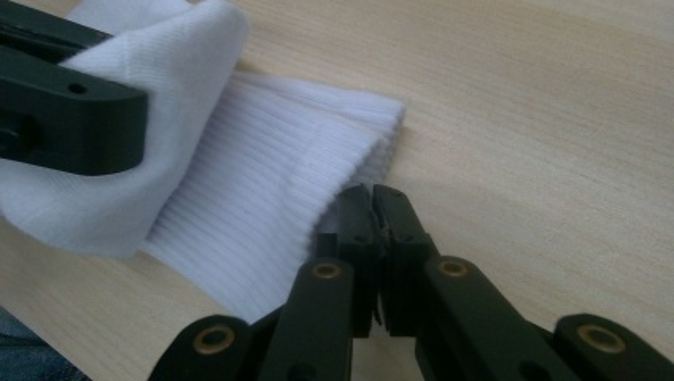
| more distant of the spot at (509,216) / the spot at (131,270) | The spot at (131,270). |
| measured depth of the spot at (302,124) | 10.4 centimetres. |
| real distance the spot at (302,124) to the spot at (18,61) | 6.6 centimetres. |
